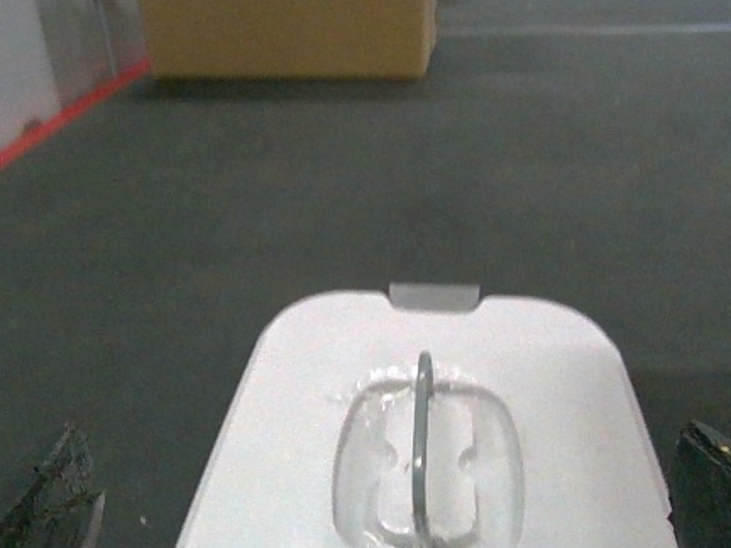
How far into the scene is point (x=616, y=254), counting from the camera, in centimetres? About 58.7 cm from the camera.
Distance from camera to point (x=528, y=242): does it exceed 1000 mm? No
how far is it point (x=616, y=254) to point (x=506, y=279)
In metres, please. 0.103 m
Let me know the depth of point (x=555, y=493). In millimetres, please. It's 353 mm away.
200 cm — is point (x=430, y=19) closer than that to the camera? Yes
